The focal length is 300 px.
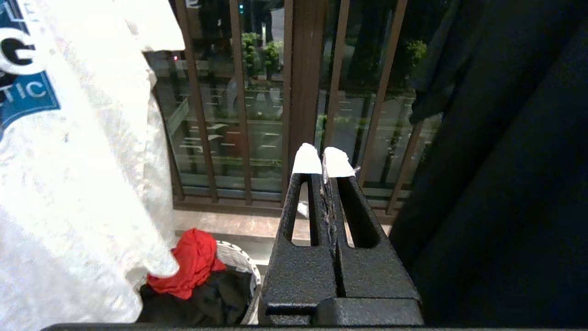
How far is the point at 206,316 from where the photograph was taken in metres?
0.79

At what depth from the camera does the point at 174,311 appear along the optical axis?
802 millimetres
